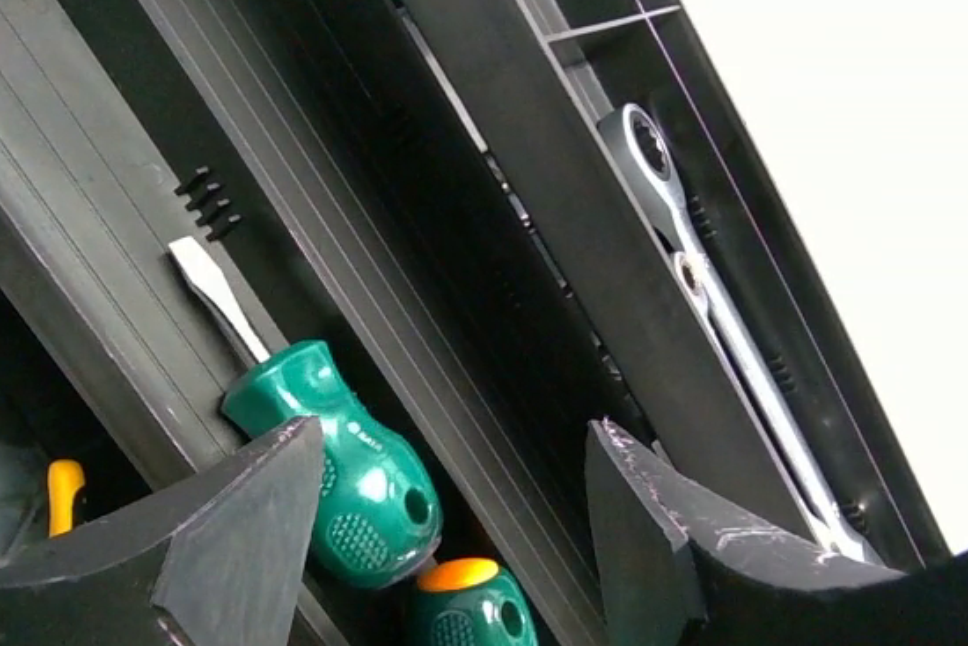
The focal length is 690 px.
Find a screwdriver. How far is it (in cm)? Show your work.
Pixel: (375, 534)
Endpoints: (195, 239), (409, 574)
Span in pixels = sqrt((409 - 195)^2 + (574 - 239)^2) = 398 px
Physical span ≈ 9.8 cm
Depth = focal length * physical span / span in pixels = 690 * 9.8 / 398 = 17.0 cm
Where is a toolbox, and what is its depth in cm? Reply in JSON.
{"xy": [365, 111], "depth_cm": 23.0}
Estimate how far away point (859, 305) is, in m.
0.536
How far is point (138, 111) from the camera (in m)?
0.171
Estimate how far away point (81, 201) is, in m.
0.155
